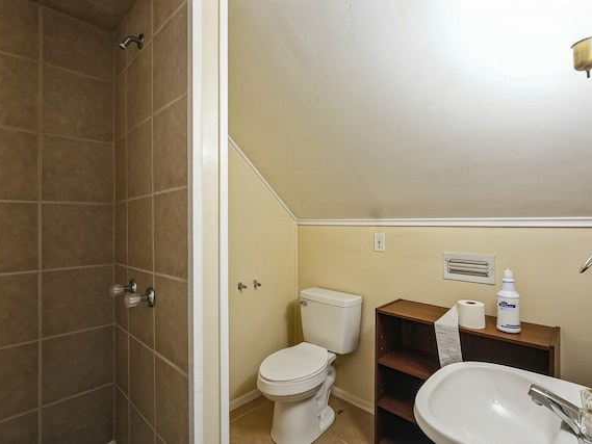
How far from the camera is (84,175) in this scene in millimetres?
1366

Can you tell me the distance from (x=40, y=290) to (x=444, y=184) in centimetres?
186

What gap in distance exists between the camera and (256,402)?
6.79 ft

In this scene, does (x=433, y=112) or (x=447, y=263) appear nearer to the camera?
(x=433, y=112)

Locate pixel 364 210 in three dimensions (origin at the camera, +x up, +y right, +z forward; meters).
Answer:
(0.07, 0.43, 1.88)

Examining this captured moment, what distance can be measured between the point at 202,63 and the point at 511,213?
4.71 ft

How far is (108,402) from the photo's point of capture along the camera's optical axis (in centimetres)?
142

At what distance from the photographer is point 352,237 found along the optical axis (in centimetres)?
201

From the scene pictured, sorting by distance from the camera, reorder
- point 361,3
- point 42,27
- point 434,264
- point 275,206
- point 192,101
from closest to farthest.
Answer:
point 192,101, point 361,3, point 42,27, point 434,264, point 275,206

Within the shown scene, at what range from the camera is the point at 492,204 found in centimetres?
143

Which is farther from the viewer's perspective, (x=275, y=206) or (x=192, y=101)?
(x=275, y=206)

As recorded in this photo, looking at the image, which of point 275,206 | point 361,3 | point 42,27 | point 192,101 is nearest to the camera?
point 192,101

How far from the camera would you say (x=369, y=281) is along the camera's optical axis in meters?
1.92

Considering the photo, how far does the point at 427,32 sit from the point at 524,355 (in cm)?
140

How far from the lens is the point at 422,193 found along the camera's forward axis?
1580 mm

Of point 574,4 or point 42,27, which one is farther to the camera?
point 42,27

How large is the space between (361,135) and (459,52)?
0.51 m

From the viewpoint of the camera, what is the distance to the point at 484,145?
1.24 meters

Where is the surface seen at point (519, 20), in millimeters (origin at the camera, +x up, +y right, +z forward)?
(615, 681, 928)

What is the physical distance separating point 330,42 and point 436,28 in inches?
15.0

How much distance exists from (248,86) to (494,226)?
55.5 inches

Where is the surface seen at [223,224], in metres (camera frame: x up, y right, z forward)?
(-0.01, -0.21, 0.87)

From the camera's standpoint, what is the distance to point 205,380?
2.75ft
